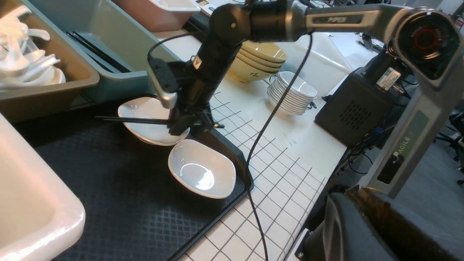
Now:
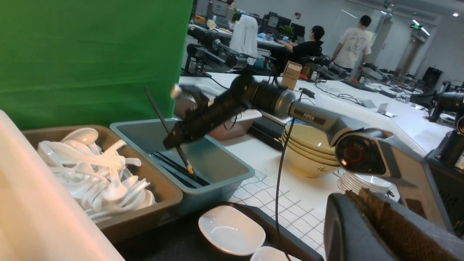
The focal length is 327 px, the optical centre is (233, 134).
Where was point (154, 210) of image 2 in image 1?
[64, 89]
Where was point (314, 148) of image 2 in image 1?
[251, 52]
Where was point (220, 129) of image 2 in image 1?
[150, 17]
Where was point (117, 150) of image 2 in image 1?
[19, 17]
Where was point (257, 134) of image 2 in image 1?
[192, 30]
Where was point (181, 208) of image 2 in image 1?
[98, 94]
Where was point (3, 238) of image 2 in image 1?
out of view
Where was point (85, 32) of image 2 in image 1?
out of view
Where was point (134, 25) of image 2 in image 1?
out of view
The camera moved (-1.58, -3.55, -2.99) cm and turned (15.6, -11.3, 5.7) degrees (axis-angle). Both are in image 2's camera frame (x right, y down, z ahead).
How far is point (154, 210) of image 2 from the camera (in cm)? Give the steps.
Match in image 1: (64, 89)
Lens distortion: small
With the camera's turn undone = (64, 89) rotated by (-15.6, 11.3, -5.7) degrees = (139, 192)
Shift in y = 192 - 210 = -18 px
Pixels from centre = 192 - 134 = 58 px
Depth = (focal length * move down - pixels from centre * move ahead) / shift = (327 * (-3.55) - 58 * (-2.99)) / (-18) = (-1160.85 - (-173.42)) / (-18) = -987.43 / (-18) = 54.9 cm
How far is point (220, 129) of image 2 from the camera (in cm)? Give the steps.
Match in image 1: (150, 17)
Lens distortion: small
With the camera's turn undone = (150, 17) rotated by (-15.6, 11.3, -5.7) degrees = (213, 118)
Shift in y = 118 - 129 = -11 px
Pixels from centre = 118 - 134 = -16 px
Depth = (focal length * move down - pixels from centre * move ahead) / shift = (327 * (-3.55) - (-16) * (-2.99)) / (-11) = (-1160.85 - 47.84) / (-11) = -1208.69 / (-11) = 109.9 cm
